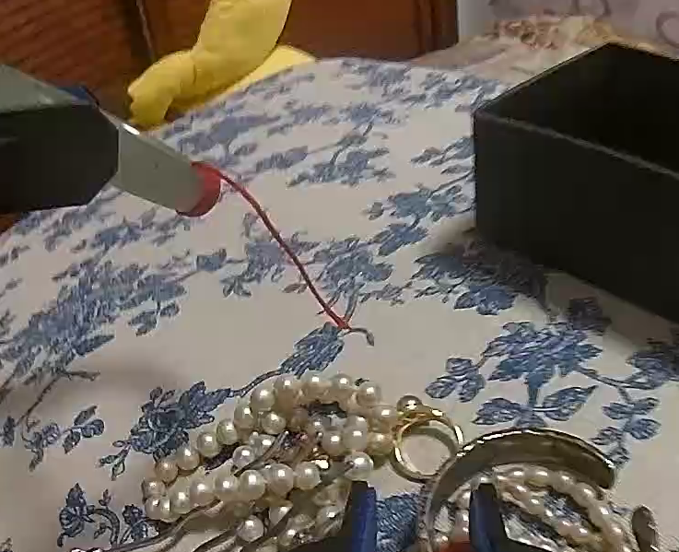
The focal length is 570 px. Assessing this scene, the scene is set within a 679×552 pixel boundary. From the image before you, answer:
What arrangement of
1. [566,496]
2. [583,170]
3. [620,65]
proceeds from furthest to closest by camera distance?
[620,65] → [583,170] → [566,496]

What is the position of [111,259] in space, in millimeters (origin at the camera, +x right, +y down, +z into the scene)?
(-116, -11, 275)

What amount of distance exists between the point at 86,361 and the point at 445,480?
6.17 inches

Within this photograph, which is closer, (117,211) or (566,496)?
(566,496)

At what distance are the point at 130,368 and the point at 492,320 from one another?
13.8 centimetres

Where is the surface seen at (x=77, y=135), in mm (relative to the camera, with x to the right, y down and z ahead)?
(-46, -26, 91)

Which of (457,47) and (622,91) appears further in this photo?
(457,47)

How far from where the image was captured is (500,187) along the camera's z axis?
20.3 centimetres

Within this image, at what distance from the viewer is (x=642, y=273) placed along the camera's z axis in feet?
0.573

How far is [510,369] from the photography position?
0.571ft

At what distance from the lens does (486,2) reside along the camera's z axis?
2.141 meters

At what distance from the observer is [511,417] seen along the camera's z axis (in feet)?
0.524

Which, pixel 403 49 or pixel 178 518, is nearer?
pixel 178 518

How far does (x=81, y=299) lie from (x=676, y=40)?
83.33 inches

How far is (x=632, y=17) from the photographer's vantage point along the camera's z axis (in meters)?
1.742

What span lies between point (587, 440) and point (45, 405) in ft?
0.654

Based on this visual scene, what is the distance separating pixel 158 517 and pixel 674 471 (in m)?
0.151

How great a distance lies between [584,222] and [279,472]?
0.129 metres

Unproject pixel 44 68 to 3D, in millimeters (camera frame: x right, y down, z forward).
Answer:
(-458, -329, 750)

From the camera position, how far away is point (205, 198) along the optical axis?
0.122 meters

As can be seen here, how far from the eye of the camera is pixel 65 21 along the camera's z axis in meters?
0.746

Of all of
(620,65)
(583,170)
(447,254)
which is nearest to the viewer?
(583,170)

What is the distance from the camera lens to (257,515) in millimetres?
145
